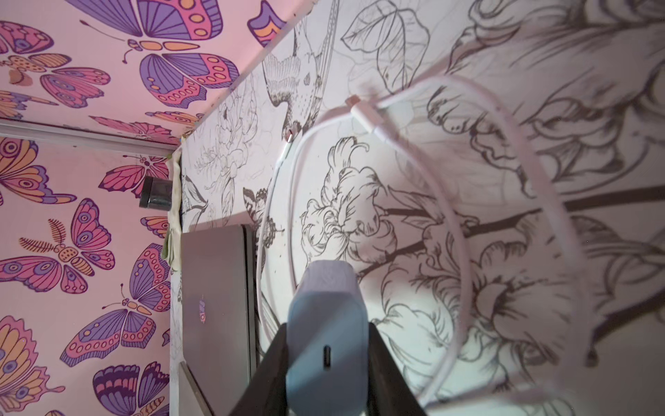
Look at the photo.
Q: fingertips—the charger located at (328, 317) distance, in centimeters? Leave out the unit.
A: 2.1
